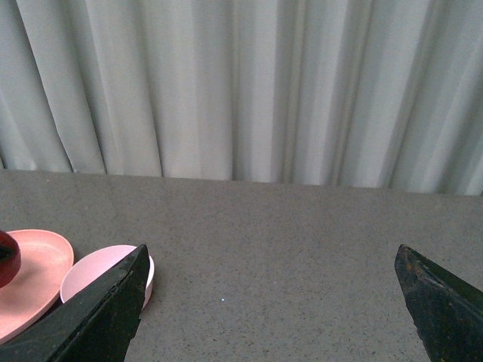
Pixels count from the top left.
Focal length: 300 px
Query: In 3D, how far are the fingertips from the apple? Answer in a sentence.
Result: From the fingertips, the distance to the apple comes to 443 mm.
